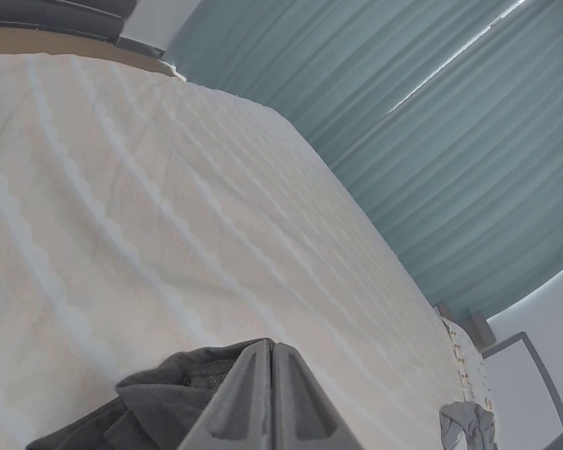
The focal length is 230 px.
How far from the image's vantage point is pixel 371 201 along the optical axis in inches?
58.24

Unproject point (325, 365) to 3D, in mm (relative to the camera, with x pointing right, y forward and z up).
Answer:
(62, 291, -193)

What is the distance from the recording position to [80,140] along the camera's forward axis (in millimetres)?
204

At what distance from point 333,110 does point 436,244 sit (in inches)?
43.58

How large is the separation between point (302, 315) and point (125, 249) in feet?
0.792

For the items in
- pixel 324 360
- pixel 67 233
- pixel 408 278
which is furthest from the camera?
pixel 408 278

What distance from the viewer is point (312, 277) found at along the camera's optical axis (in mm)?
405

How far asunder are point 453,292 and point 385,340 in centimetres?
144.5

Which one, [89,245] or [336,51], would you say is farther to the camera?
[336,51]

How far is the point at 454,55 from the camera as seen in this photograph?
40.58 inches

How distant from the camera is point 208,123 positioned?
1.547 feet

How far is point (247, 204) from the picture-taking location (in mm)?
391

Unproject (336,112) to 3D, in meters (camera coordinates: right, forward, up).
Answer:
(0.354, 1.394, 0.718)

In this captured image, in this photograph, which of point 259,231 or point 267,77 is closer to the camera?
point 259,231

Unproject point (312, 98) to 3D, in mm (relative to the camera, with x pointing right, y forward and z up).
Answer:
(208, 1418, 821)

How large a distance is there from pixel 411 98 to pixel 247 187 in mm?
1354

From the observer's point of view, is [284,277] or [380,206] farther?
[380,206]

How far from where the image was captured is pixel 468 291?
4.689ft

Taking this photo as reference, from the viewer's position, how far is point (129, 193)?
22.8cm

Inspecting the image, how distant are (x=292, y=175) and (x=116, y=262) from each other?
560mm

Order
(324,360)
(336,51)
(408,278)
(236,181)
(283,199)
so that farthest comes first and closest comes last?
1. (336,51)
2. (408,278)
3. (283,199)
4. (236,181)
5. (324,360)

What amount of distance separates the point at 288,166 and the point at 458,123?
1.233 metres

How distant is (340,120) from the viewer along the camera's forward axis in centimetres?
140.2
